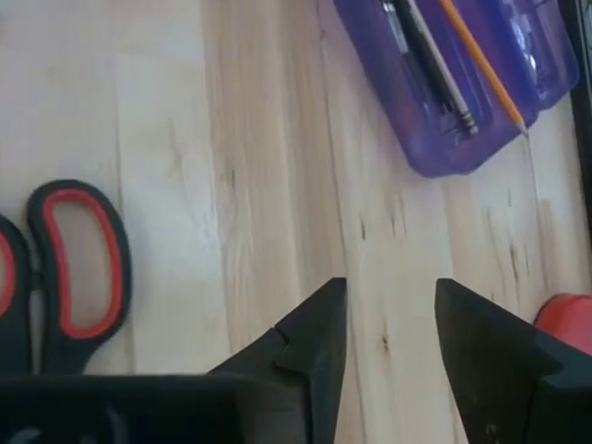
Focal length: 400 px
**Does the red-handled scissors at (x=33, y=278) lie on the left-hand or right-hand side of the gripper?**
left

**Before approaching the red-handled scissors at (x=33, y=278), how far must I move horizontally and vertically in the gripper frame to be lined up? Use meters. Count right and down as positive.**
-0.142, 0.022

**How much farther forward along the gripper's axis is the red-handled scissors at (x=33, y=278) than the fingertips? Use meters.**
0.047

